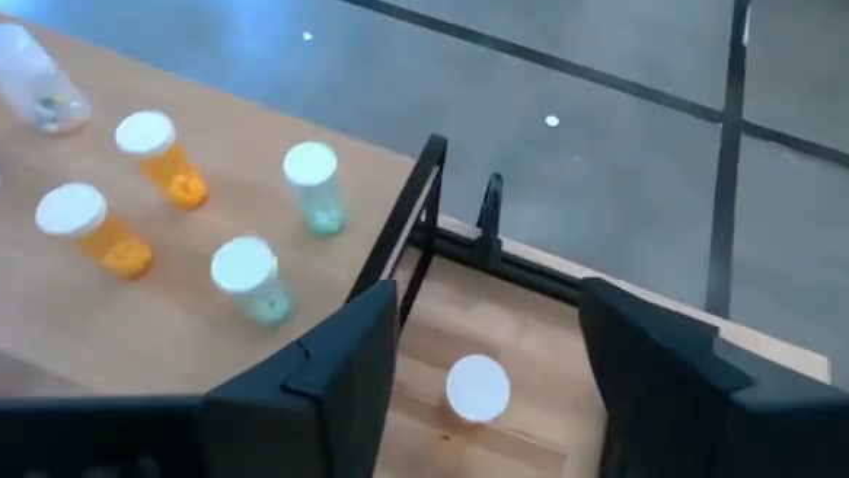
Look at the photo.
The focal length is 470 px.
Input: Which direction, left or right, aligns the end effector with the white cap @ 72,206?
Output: left
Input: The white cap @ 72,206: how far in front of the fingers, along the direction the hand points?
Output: 10.6 cm
